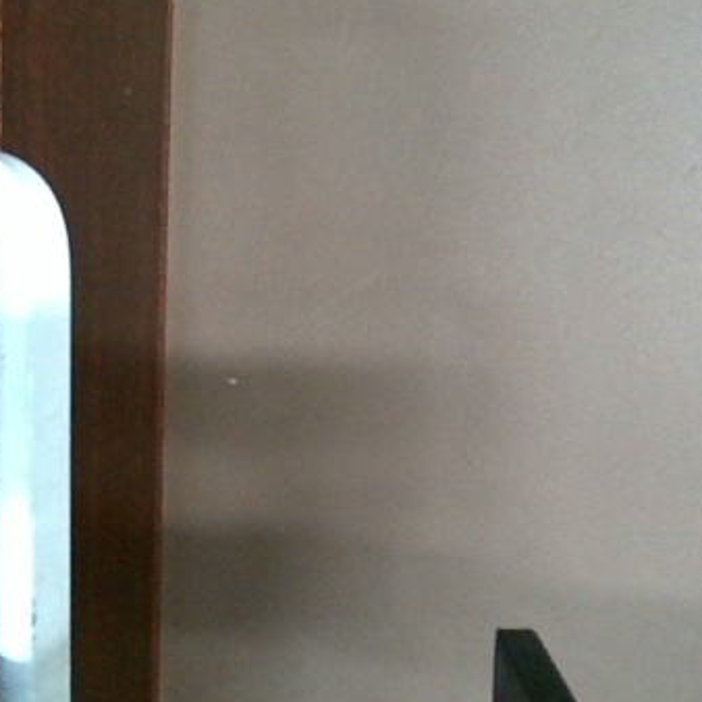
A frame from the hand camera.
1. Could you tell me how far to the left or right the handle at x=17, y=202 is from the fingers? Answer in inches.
left by 1.5 inches
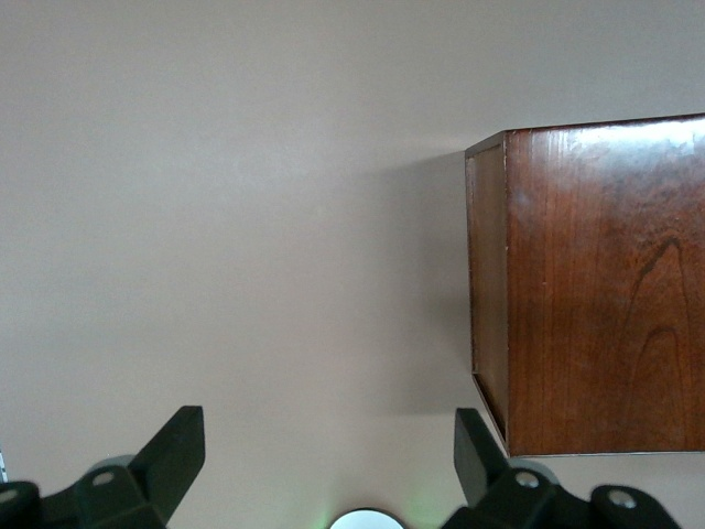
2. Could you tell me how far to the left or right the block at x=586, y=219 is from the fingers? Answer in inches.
right by 9.2 inches
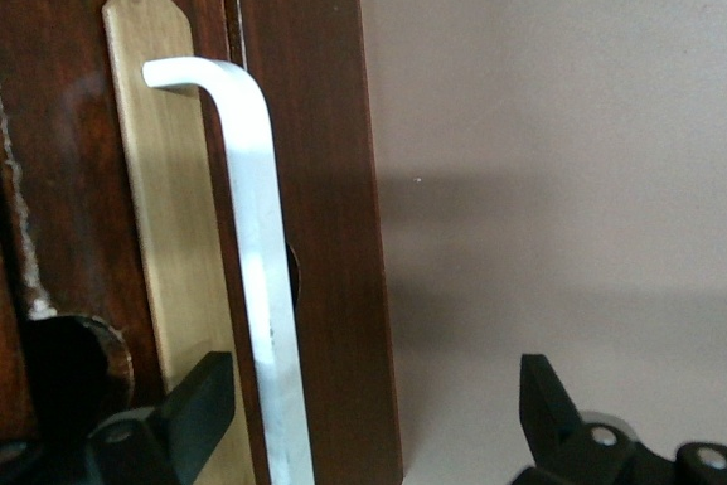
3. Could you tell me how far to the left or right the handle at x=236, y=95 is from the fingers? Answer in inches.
left by 1.4 inches
